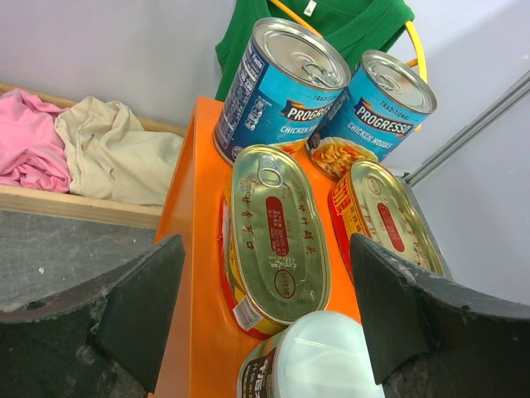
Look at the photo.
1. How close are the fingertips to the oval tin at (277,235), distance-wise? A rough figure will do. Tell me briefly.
Looks like 8 cm.
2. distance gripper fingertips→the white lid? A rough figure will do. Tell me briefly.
The white lid is 7 cm away.
